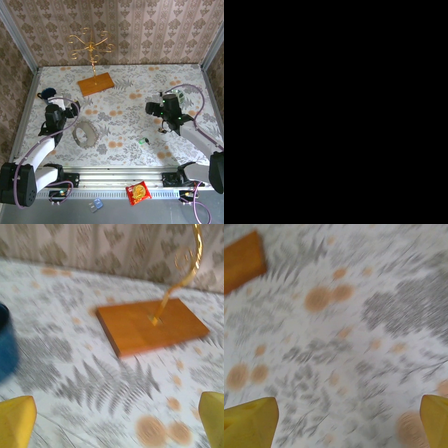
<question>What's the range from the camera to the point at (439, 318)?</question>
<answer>8.3 in</answer>
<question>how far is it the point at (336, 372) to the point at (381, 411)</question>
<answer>2.8 in</answer>
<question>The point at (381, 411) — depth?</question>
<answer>7.8 in</answer>
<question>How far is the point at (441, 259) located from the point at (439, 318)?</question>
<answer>3.5 in</answer>
